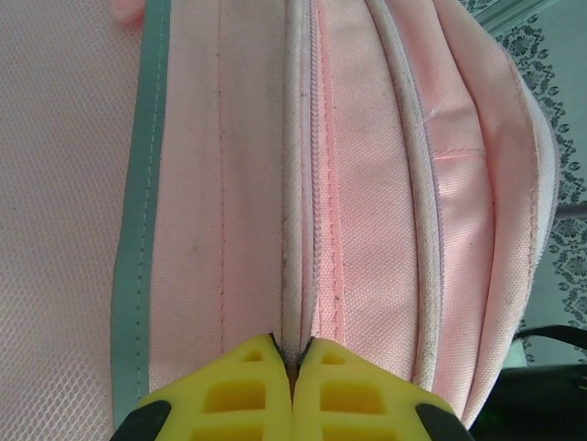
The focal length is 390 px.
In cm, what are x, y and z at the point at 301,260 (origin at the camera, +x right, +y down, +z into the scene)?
(0.2, 0.9, 8.8)

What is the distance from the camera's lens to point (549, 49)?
1.943 ft

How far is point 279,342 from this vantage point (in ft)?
0.285

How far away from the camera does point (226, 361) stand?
0.079 meters

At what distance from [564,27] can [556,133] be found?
155mm

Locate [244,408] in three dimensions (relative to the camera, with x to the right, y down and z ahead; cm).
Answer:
(-0.9, 3.5, 7.3)

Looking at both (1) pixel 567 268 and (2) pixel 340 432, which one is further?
(1) pixel 567 268

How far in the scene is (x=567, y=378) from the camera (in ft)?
0.508

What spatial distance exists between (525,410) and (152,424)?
0.163 meters

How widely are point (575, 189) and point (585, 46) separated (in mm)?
204

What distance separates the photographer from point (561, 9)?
57.5 centimetres

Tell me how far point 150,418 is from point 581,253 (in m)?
0.697

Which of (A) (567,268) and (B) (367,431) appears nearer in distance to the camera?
(B) (367,431)

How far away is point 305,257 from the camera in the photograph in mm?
89

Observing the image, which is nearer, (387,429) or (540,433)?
(387,429)

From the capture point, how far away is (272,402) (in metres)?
0.064

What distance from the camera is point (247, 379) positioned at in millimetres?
72

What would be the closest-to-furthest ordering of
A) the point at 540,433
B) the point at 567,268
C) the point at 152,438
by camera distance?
the point at 152,438, the point at 540,433, the point at 567,268

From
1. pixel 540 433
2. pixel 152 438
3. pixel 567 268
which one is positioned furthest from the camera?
pixel 567 268

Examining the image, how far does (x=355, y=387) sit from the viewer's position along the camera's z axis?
0.072m

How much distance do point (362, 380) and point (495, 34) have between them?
0.745 m

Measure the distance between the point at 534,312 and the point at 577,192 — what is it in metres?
0.210

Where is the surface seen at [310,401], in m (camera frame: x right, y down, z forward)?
(0.003, 0.030, 0.065)
